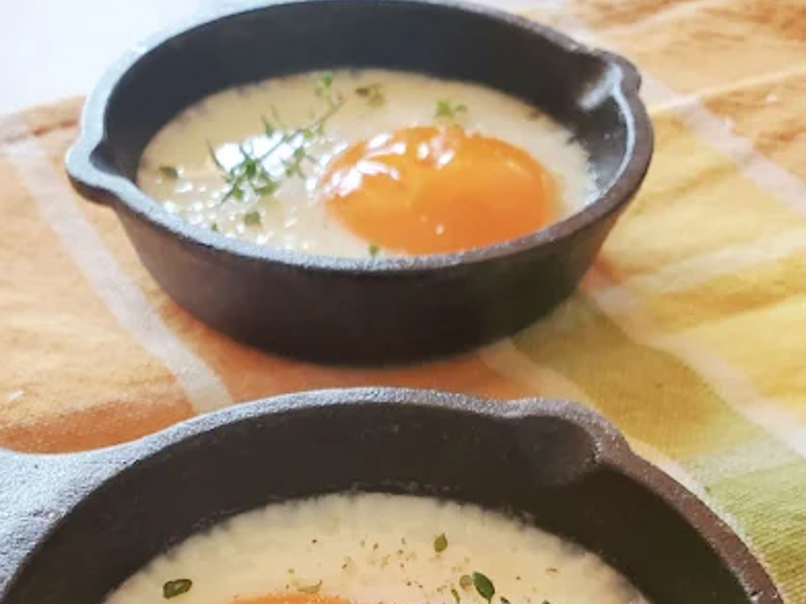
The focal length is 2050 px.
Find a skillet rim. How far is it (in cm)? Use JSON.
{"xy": [359, 266], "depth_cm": 32.3}
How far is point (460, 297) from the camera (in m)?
0.333
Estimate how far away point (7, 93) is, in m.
0.427
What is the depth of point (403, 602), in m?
0.289
